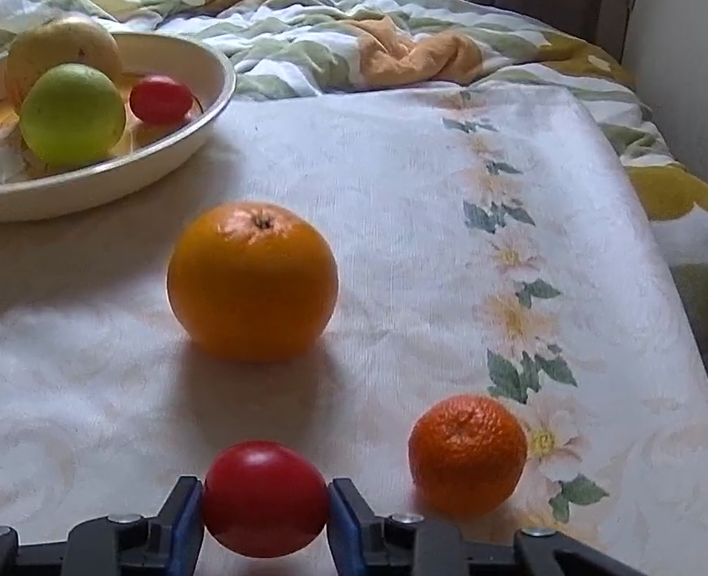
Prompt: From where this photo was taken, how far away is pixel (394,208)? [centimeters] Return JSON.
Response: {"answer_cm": 28.7}

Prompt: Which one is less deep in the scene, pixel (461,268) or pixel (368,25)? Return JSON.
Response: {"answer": "pixel (461,268)"}

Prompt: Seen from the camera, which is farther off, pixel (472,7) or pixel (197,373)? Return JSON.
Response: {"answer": "pixel (472,7)"}

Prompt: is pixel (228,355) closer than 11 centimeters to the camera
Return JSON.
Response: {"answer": false}

